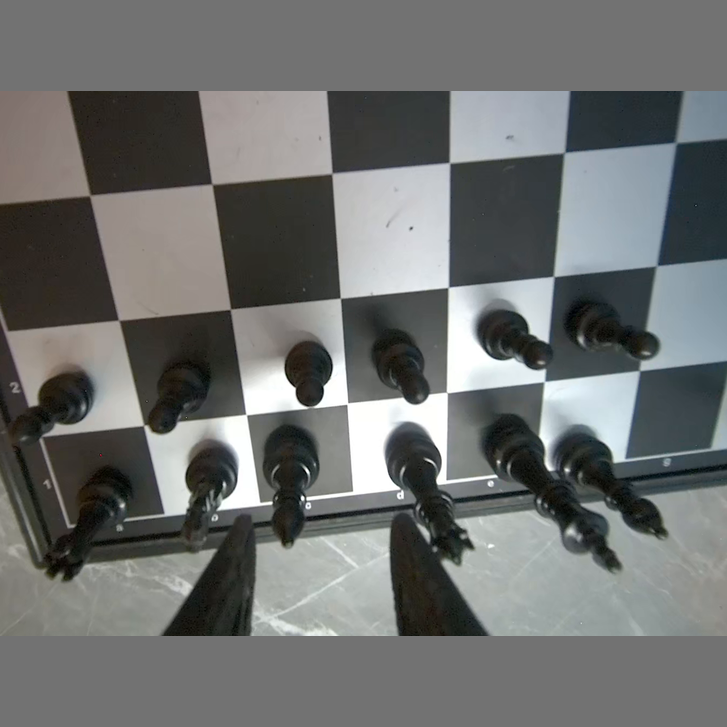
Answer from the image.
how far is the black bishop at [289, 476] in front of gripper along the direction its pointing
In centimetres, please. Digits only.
2.8
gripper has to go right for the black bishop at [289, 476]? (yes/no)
no
